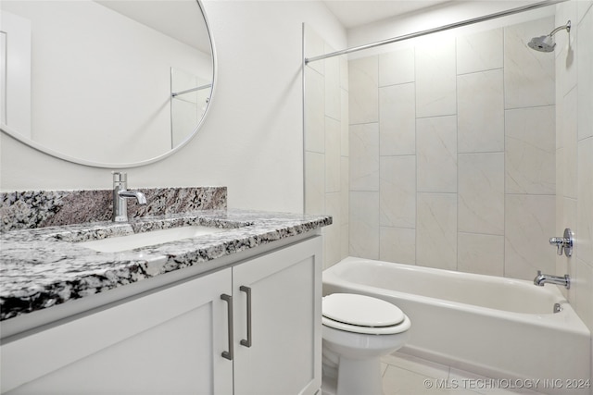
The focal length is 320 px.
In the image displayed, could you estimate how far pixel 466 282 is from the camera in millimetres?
2270

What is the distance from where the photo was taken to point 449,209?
2.43m

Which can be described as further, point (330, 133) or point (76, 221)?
point (330, 133)

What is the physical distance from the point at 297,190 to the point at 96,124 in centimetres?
129

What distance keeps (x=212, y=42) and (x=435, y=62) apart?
70.6 inches

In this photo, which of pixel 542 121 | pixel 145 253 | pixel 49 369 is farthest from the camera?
pixel 542 121

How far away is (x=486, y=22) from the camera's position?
7.45 feet

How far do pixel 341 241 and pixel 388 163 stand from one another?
75 cm

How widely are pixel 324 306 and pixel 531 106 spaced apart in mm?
1893

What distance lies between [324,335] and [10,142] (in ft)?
4.28

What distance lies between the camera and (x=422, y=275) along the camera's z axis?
2398 millimetres

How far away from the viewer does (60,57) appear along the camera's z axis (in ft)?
2.97

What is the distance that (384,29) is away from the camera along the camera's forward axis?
2697mm

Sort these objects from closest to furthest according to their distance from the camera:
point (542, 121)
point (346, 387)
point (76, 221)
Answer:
1. point (76, 221)
2. point (346, 387)
3. point (542, 121)

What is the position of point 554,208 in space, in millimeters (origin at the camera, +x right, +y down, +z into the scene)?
(1674, 72, 2100)

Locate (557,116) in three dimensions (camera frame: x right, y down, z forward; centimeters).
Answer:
(164, -51, 203)

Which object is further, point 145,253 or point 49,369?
point 145,253

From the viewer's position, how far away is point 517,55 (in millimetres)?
2176

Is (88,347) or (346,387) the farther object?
(346,387)

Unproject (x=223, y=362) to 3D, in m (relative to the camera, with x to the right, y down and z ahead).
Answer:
(-0.16, 0.35, 0.69)

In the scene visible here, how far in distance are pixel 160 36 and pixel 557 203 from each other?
2399 mm

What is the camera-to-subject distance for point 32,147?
85 centimetres

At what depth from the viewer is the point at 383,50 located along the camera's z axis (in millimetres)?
2625
